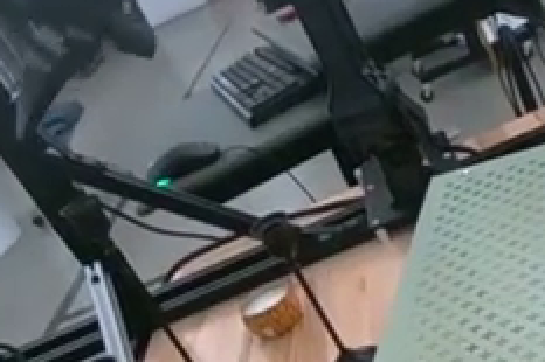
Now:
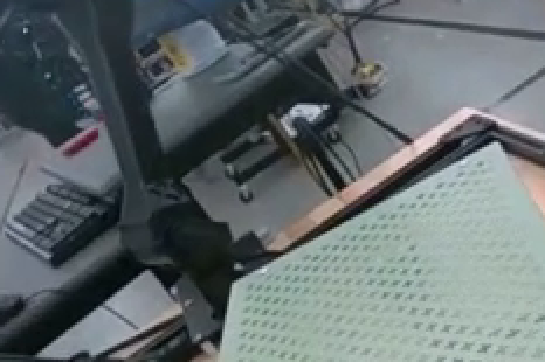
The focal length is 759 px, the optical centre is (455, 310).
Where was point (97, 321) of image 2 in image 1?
[280, 185]
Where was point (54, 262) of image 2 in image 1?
[253, 122]
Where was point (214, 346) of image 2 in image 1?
[389, 234]
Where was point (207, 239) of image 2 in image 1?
[406, 129]
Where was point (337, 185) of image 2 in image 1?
[528, 103]
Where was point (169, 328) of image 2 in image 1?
[348, 207]
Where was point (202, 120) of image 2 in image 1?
[414, 11]
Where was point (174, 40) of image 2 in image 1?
out of view
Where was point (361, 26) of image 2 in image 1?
out of view
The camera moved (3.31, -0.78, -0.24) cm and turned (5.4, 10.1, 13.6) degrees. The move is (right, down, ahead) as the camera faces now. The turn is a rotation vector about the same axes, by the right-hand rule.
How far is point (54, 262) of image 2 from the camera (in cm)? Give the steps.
Match in image 1: (253, 122)
Lens distortion: small
Without the rotation = (253, 122) rotated by (-5.4, -10.1, -13.6) degrees = (74, 257)
Parallax in x = 74 - 54 = 20 px
Pixels from centre = 74 - 455 = -381 px
Depth = (focal length * move right - pixels from centre * move ahead) / parallax = (759 * 3.31 - (-381) * (-0.24)) / 20 = (2512.29 - 91.44) / 20 = 2420.85 / 20 = 121.0 cm
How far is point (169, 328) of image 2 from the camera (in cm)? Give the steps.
Match in image 1: (348, 207)
Lens distortion: small
Without the rotation = (348, 207) rotated by (-5.4, -10.1, -13.6) degrees = (195, 321)
Parallax in x = 195 - 169 = 26 px
Pixels from centre = 195 - 455 = -260 px
Depth = (focal length * move right - pixels from centre * move ahead) / parallax = (759 * 3.31 - (-260) * (-0.24)) / 26 = (2512.29 - 62.4) / 26 = 2449.89 / 26 = 94.2 cm
